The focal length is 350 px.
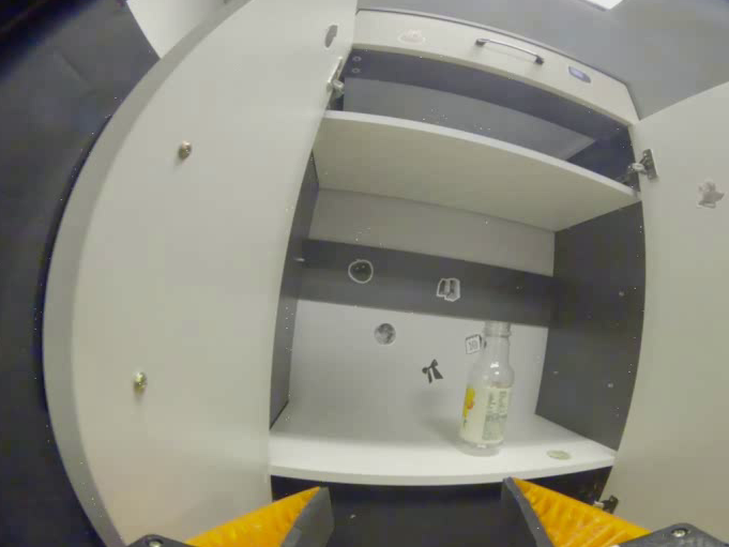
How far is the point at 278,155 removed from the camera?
253 millimetres

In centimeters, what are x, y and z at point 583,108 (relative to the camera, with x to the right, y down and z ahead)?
(33.9, -32.6, 41.6)

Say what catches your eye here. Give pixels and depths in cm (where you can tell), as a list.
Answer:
- clear bottle (487, 395)
- handle (506, 46)
- small round disc (559, 454): 37.6 cm
- back wall (405, 354): 60.9 cm

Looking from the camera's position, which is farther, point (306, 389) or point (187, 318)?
point (306, 389)

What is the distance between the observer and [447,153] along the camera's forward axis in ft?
1.45

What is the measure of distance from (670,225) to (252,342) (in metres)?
0.53

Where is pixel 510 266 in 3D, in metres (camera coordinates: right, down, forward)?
(0.284, -0.023, 0.631)

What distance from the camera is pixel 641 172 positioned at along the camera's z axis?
0.38m

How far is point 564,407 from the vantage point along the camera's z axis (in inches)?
19.98

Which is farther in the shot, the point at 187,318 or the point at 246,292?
the point at 246,292

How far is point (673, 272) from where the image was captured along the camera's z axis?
0.32 metres

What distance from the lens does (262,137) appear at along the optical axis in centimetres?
20.6

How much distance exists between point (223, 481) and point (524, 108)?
2.187ft

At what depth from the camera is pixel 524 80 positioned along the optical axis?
0.41 m

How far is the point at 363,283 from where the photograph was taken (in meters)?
0.62

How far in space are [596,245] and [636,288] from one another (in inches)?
5.44

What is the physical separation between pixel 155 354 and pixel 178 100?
112 mm

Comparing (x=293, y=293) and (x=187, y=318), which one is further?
(x=293, y=293)
